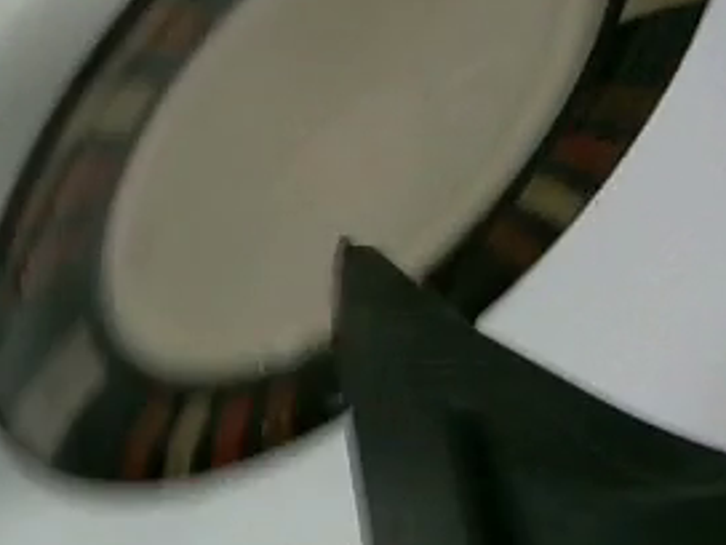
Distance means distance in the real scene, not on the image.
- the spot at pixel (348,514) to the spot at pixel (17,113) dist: 17.0 centimeters
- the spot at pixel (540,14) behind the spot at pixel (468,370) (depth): 14.8 centimeters
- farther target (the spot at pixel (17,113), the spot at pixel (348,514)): the spot at pixel (348,514)
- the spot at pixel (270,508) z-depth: 34.3 centimeters
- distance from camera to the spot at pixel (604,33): 26.3 centimeters
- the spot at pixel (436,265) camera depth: 28.3 centimeters
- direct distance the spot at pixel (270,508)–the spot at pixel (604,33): 17.9 centimeters
